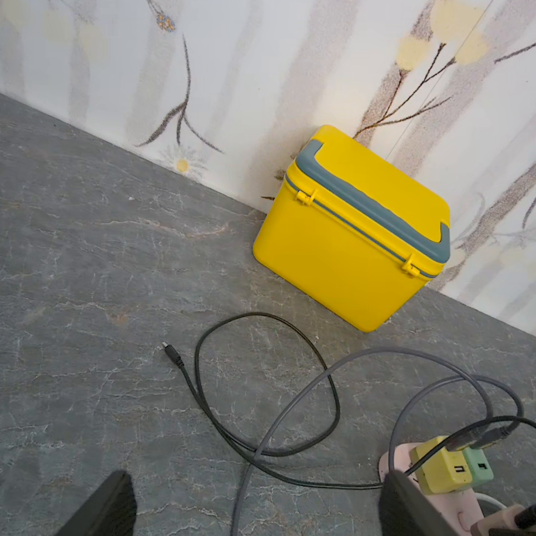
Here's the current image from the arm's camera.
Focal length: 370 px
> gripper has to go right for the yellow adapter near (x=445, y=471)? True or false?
True.
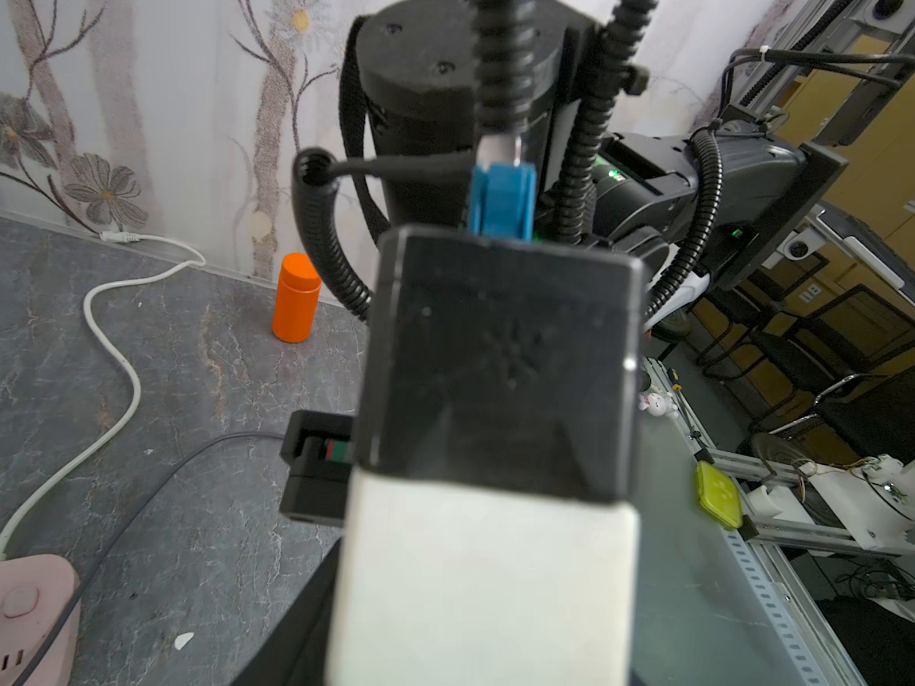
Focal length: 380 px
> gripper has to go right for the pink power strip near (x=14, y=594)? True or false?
False.
